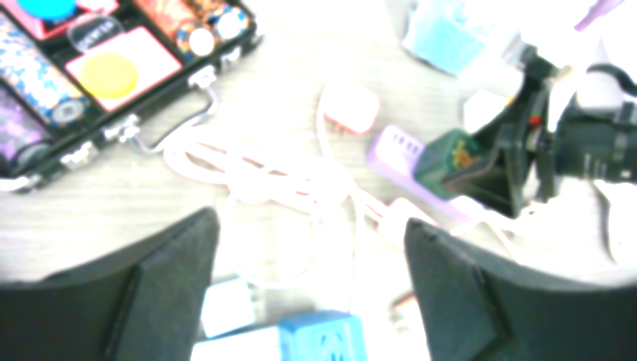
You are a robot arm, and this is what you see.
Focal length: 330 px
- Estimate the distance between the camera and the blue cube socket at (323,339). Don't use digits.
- twenty-five centimetres
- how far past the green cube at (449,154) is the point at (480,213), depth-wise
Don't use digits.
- eight centimetres
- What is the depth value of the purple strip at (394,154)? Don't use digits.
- forty centimetres
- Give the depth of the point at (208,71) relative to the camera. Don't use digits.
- thirty-five centimetres
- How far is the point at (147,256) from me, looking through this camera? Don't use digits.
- nine centimetres
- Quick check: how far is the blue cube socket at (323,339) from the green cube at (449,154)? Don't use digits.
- twenty-two centimetres
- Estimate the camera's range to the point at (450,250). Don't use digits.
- ten centimetres
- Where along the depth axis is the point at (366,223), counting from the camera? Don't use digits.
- thirty-nine centimetres
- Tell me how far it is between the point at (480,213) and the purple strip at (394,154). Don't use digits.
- fourteen centimetres
